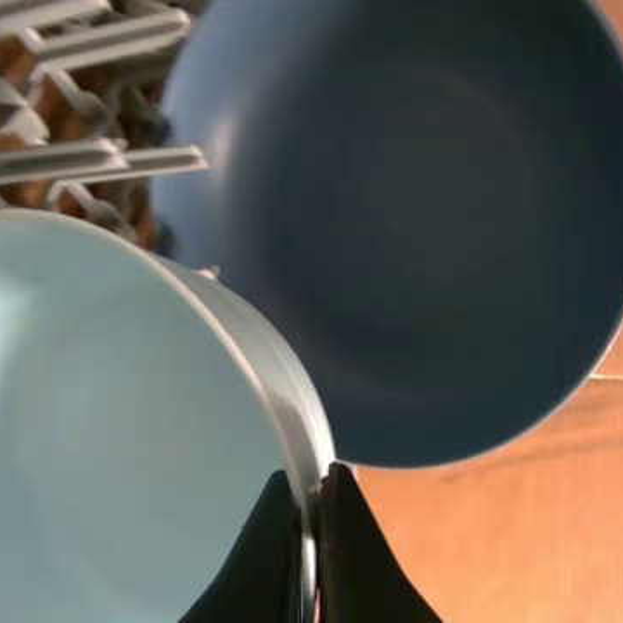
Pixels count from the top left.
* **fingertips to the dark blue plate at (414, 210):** 0.171 m
